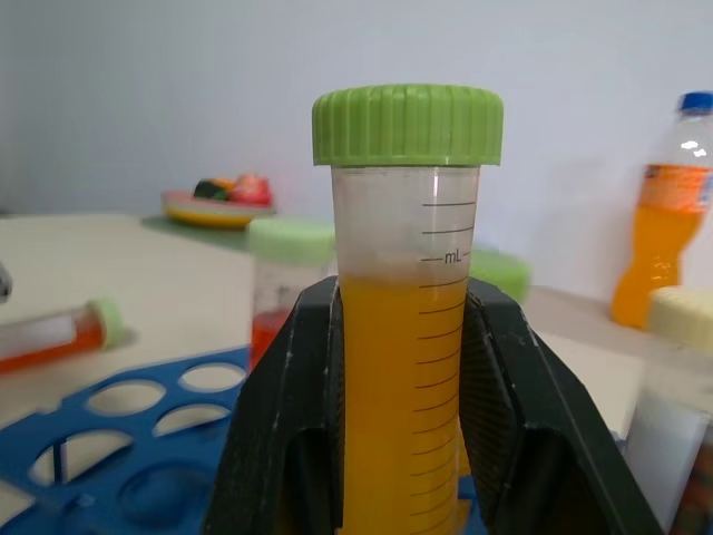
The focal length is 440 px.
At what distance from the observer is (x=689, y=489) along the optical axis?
128 millimetres

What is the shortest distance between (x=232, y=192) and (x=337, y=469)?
76.6cm

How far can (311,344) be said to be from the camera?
68 millimetres

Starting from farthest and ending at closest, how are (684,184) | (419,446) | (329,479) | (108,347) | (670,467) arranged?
1. (684,184)
2. (108,347)
3. (670,467)
4. (419,446)
5. (329,479)

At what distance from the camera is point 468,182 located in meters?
0.075

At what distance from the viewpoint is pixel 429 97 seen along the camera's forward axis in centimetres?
6.6

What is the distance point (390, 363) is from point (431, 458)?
2.2 cm

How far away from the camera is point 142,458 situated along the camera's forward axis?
14.2cm

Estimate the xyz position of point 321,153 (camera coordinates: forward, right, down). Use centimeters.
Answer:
(7.6, -0.6, -1.9)

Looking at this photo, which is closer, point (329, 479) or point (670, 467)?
point (329, 479)

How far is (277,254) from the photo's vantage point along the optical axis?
6.31 inches

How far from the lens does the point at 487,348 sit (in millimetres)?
70

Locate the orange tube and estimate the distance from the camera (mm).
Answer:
(403, 367), 78 mm

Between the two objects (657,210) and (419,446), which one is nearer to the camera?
(419,446)

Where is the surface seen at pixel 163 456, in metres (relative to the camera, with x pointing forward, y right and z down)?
(0.144, -0.063, 0.063)

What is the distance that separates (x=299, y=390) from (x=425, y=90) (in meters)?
0.047

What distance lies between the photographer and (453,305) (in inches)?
3.08

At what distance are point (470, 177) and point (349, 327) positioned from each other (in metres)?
0.034
